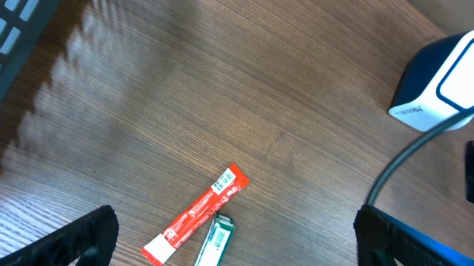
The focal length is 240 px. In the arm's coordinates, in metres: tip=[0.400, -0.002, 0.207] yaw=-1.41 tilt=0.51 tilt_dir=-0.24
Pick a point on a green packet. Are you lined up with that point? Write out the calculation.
Green packet: at (221, 230)
Spot straight below the gripper: (199, 161)
Offset right in the image ≈ 0.023 m
Offset up in the image ≈ -0.078 m
Image right, in the arm's axes = (cos(yaw), sin(yaw)) = (cos(-1.41), sin(-1.41)) = (0.160, -0.987)
Image up, in the arm's axes = (-sin(yaw), cos(yaw)) = (0.987, 0.160)
Move = offset right · image right + offset up · image up = 0.023 · (0.160, -0.987) + (-0.078) · (0.987, 0.160) = (-0.073, -0.035) m
New position = tip + move = (0.400, -0.002) + (-0.073, -0.035) = (0.327, -0.037) m
Distance to move = √((-0.073)² + (-0.035)²) = 0.081 m
Lined up (within 0.02 m)? 0.081 ≥ 0.02, so no
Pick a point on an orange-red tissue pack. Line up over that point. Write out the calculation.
Orange-red tissue pack: at (158, 250)
Spot straight below the gripper: (199, 161)
Offset right in the image ≈ -0.049 m
Offset up in the image ≈ -0.111 m
Image right, in the arm's axes = (cos(yaw), sin(yaw)) = (cos(-1.41), sin(-1.41)) = (0.160, -0.987)
Image up, in the arm's axes = (-sin(yaw), cos(yaw)) = (0.987, 0.160)
Move = offset right · image right + offset up · image up = -0.049 · (0.160, -0.987) + (-0.111) · (0.987, 0.160) = (-0.117, 0.031) m
New position = tip + move = (0.400, -0.002) + (-0.117, 0.031) = (0.283, 0.029) m
Distance to move = √((-0.117)² + 0.031²) = 0.121 m
Lined up to begin with (within 0.02 m)? 0.121 ≥ 0.02, so no
